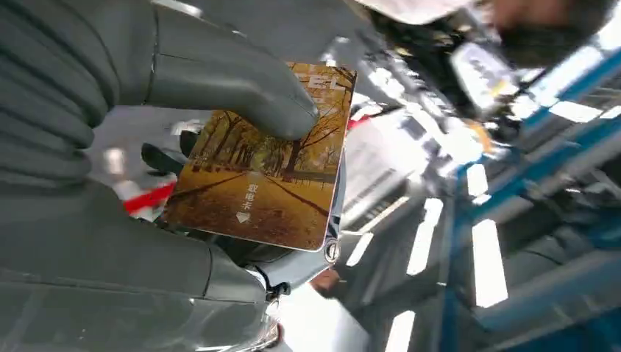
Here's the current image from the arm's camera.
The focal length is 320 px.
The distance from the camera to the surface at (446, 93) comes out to 6.2 feet.
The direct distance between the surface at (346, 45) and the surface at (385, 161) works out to 14.7 feet.
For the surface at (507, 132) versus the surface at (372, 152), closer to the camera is the surface at (507, 132).
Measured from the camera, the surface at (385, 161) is 24.9 feet away.
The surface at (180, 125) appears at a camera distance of 8.0 feet.
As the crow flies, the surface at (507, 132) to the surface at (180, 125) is 7.4 feet.
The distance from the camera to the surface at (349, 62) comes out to 11.5 feet.
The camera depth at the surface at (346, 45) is 11.4 feet.
